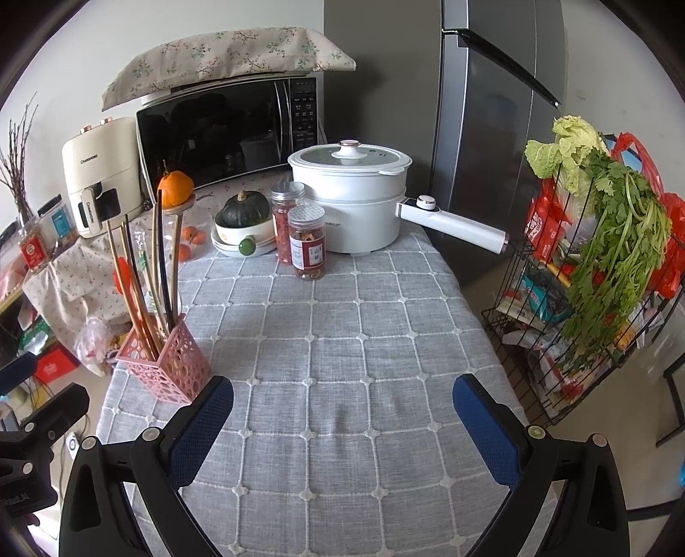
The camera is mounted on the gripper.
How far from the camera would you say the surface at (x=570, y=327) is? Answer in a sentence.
I'd say 22.6 cm.

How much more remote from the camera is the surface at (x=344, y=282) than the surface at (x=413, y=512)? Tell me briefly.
25.4 cm farther.

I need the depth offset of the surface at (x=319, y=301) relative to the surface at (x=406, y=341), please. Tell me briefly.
By about 5.5 cm.

